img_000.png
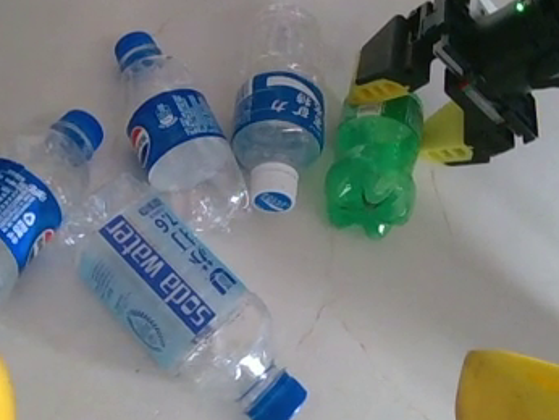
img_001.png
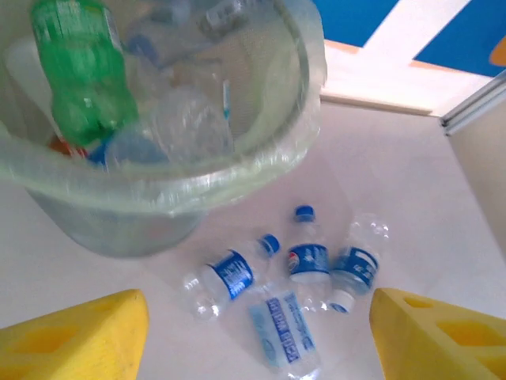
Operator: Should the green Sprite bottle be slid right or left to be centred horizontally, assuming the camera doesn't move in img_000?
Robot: left
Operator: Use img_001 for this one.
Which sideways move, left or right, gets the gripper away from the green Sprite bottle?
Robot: right
